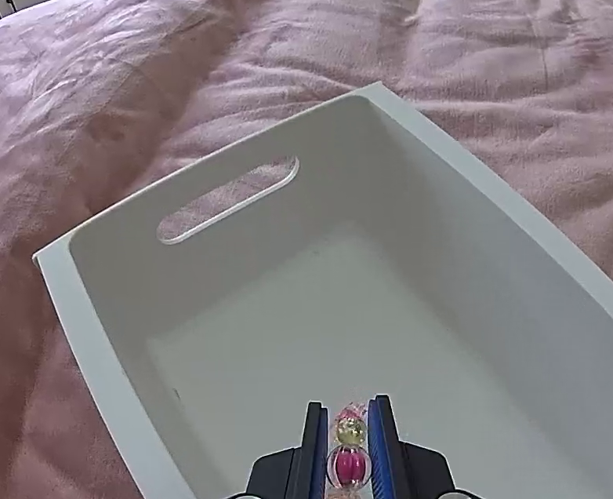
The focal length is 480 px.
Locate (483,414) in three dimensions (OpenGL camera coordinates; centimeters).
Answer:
(9.3, -8.6, -23.1)

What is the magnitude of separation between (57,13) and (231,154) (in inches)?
29.60

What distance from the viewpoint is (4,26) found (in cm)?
76.8

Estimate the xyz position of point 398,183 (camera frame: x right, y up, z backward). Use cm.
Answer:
(4.8, 3.4, -24.7)

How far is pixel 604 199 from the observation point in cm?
31.2

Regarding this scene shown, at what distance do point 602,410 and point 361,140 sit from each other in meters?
0.180

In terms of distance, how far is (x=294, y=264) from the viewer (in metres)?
0.293

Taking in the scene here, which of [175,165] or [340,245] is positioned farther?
[175,165]

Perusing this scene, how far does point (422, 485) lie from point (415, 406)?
161 millimetres

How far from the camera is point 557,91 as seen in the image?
40.6cm

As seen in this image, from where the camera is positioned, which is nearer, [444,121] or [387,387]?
[387,387]

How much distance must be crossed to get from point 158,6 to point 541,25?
18.20 inches

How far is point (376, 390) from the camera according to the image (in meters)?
0.244

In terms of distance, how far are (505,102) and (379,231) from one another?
0.697 feet

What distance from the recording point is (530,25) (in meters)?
0.497

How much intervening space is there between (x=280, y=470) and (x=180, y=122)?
1.203ft

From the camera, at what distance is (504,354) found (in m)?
0.234

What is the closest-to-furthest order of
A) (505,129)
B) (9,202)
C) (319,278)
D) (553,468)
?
(553,468)
(319,278)
(9,202)
(505,129)

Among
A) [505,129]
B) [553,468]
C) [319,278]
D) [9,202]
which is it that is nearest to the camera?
[553,468]

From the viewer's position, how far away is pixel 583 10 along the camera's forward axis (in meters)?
0.518

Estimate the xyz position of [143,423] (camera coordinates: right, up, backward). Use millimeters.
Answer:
(-53, -54, -140)

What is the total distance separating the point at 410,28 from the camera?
1.675 feet

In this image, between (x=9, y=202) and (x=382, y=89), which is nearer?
(x=382, y=89)
